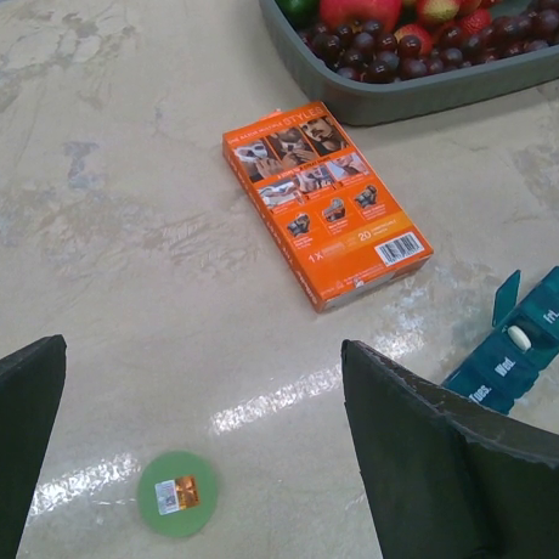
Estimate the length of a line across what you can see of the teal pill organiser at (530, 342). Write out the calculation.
Real size ≈ 5.0 cm
Edges: (493, 315), (550, 363)
Apparent size = sqrt((550 - 493)^2 + (363 - 315)^2) = 75 px
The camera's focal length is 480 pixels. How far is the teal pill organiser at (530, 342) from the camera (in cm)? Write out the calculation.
Depth = focal length * real size / apparent size = 480 * 5.0 / 75 = 32.0 cm
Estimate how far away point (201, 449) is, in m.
0.32
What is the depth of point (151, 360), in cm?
34.5
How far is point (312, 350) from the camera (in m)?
0.35
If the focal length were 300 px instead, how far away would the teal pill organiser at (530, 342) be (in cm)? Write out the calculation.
Depth = focal length * real size / apparent size = 300 * 5.0 / 75 = 20.0 cm
